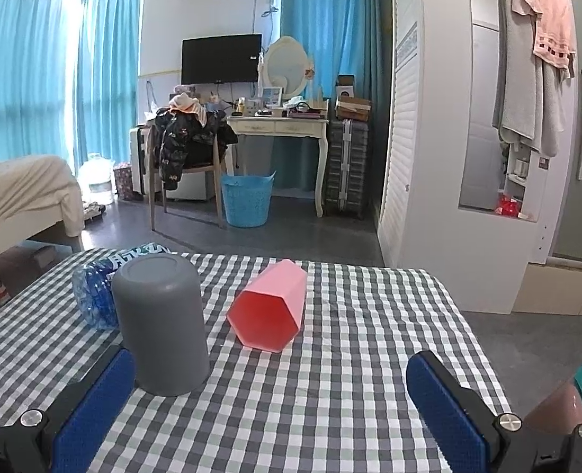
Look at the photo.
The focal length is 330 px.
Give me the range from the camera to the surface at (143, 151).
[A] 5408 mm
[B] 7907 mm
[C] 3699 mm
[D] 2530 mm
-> [D] 2530 mm
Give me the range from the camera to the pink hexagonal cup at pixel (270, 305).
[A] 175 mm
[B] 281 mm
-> [B] 281 mm
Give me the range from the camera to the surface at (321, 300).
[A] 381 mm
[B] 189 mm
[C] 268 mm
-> [A] 381 mm
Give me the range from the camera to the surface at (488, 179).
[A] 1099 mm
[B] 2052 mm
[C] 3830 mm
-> [A] 1099 mm
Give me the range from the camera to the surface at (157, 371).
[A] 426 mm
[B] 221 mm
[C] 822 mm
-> [B] 221 mm
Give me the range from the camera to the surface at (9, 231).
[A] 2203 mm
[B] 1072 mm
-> [B] 1072 mm
